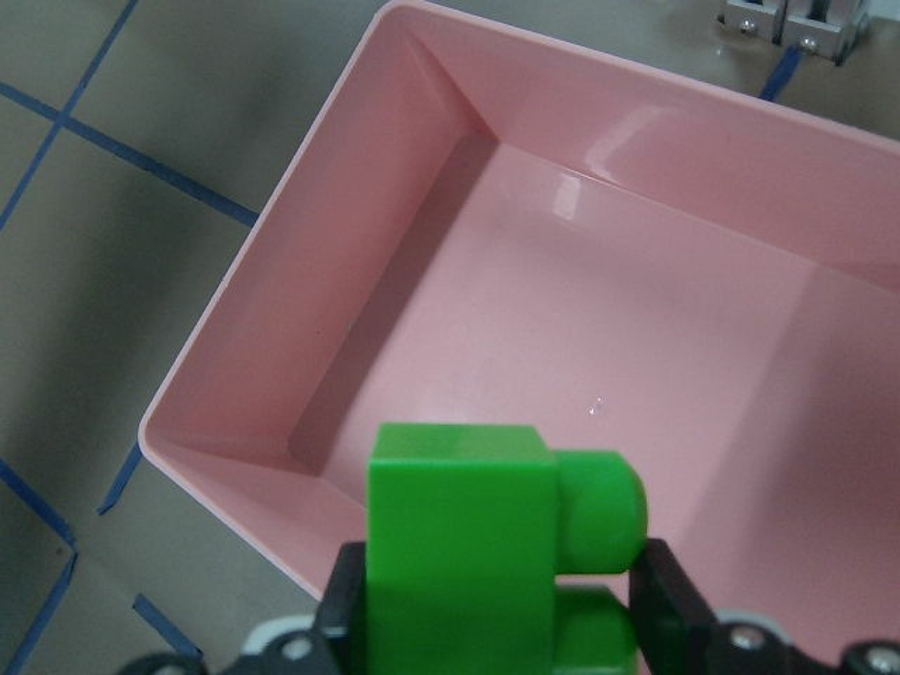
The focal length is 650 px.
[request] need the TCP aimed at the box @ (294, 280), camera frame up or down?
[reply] up
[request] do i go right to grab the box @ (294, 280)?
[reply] no
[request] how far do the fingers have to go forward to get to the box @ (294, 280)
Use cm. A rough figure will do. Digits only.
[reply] 18
